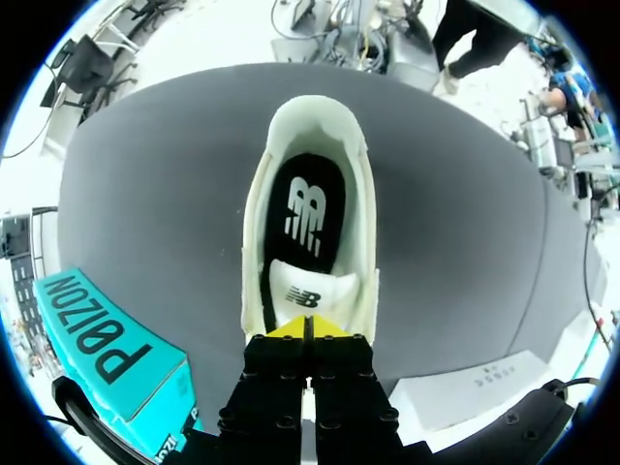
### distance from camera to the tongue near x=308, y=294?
Around 5.0 inches.

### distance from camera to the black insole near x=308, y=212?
Around 6.1 inches.

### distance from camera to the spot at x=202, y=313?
Around 8.4 inches.

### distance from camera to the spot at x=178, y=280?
Around 8.3 inches.

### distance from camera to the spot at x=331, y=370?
Around 2.8 inches.

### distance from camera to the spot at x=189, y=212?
Around 8.0 inches.

